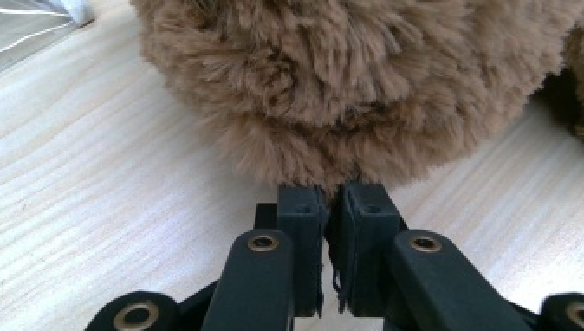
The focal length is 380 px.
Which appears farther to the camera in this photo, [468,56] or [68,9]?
[68,9]

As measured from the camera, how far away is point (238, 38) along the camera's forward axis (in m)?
0.077

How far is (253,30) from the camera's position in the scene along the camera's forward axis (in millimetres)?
75

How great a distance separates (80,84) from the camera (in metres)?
0.171

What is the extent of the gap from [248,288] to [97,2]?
20.2 centimetres

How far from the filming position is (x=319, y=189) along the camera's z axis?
92 millimetres

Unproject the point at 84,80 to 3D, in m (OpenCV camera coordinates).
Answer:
(-0.096, -0.039, 0.172)

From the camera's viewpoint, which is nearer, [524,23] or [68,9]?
[524,23]

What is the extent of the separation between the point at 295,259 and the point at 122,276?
0.255 feet

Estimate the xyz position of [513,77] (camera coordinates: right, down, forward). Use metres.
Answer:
(0.052, -0.021, 0.087)

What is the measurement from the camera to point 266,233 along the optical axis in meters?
0.075

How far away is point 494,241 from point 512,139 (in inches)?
1.96

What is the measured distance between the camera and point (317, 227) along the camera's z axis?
0.265 feet

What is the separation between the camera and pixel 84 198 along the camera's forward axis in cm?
14.2

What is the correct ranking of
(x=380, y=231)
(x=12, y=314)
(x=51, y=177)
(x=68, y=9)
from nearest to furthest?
(x=380, y=231) < (x=12, y=314) < (x=51, y=177) < (x=68, y=9)

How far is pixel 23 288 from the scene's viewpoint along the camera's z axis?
12.5 cm

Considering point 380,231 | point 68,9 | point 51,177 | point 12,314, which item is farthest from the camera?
point 68,9

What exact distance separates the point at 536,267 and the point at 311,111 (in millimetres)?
108

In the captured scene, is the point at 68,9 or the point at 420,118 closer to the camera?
the point at 420,118

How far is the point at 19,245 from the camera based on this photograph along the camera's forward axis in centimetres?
13.2

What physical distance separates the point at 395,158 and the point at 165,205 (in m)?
0.090

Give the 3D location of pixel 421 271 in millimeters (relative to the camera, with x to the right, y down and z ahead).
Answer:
(22, 18, 63)

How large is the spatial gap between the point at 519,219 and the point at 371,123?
91mm
